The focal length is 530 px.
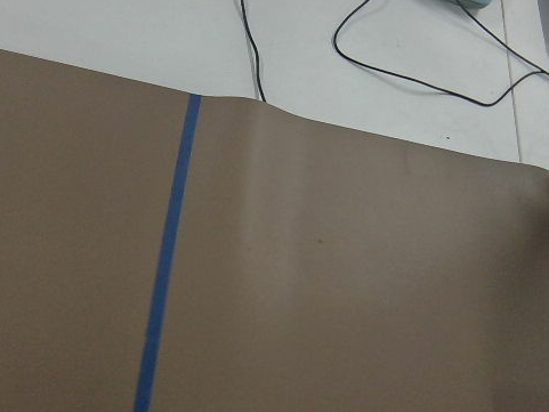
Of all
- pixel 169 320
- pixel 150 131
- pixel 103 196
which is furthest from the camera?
pixel 150 131

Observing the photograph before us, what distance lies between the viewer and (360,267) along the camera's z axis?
43.8cm

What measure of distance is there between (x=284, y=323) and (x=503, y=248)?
0.718ft

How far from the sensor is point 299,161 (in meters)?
0.465

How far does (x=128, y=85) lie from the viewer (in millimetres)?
457

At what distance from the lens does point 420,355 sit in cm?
41.8

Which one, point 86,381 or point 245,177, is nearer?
point 86,381

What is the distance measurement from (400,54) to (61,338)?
1.741 ft

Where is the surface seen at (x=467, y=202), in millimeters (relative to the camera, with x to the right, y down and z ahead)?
(179, -3, 487)

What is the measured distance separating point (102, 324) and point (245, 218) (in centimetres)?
13.3

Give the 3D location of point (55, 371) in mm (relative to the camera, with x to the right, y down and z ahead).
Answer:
(-145, 110, 359)

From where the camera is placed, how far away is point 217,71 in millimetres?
615

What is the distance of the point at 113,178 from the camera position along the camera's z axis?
16.58 inches

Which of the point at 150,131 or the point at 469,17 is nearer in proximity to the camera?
the point at 150,131

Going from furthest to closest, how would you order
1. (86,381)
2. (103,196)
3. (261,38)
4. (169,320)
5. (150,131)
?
(261,38) → (150,131) → (103,196) → (169,320) → (86,381)

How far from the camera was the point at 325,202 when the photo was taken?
1.490 ft

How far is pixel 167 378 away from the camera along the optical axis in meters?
0.372

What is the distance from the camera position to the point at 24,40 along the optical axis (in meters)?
0.574

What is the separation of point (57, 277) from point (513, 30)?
69.5 centimetres

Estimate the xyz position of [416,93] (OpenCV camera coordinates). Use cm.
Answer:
(18.0, -14.4, 66.7)

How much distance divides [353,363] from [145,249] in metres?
0.180

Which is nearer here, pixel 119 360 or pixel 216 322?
pixel 119 360

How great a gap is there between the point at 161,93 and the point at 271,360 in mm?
241
